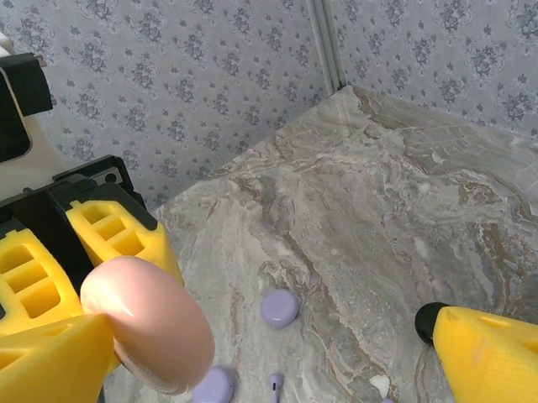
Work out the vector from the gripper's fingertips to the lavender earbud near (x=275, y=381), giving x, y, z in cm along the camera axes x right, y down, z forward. (0.5, 16.5, 26.9)
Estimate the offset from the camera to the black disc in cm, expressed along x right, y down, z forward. (16.8, 12.2, 35.0)
